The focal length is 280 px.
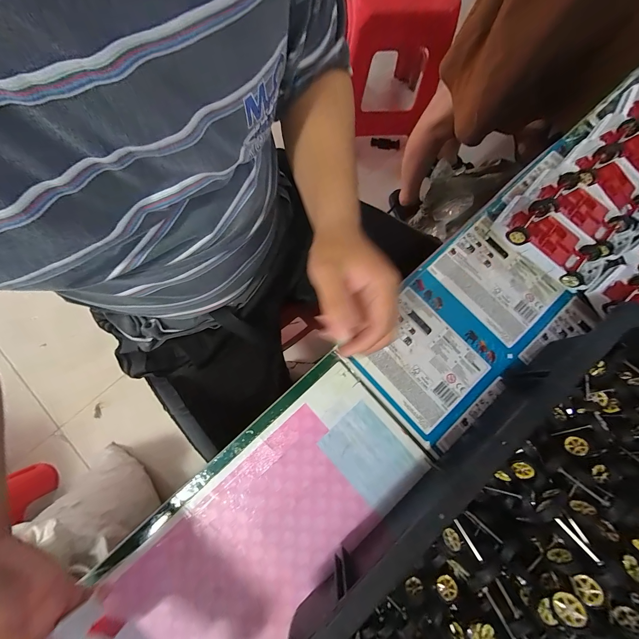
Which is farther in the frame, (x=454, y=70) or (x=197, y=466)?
(x=197, y=466)

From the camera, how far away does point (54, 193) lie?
178mm

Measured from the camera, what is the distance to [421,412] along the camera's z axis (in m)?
0.316

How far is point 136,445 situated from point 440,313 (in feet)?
3.540

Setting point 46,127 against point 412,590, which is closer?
point 46,127

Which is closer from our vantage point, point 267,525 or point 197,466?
point 267,525

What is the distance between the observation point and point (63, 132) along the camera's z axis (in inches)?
6.37

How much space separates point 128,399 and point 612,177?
1.299 meters

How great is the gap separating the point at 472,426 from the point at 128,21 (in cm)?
41.8

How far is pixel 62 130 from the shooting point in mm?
161

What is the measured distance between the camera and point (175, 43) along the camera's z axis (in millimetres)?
170

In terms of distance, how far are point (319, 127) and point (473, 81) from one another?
0.454m

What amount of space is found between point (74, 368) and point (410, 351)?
1262 millimetres

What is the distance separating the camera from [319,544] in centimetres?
28.7

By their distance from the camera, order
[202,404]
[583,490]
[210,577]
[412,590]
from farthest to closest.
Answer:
[202,404], [210,577], [412,590], [583,490]

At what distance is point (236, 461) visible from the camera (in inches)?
11.99

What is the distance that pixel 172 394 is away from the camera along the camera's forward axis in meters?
0.438

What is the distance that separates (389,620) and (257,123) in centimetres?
46.1

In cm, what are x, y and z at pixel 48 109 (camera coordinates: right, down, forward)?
(-14.5, -11.3, 15.1)

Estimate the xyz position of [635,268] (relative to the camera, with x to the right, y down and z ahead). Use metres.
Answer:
(0.355, -0.057, 0.316)

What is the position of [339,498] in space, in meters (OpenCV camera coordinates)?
(0.021, 0.189, 0.297)

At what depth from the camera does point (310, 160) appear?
1.014ft

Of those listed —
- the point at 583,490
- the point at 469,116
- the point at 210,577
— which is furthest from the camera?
the point at 469,116
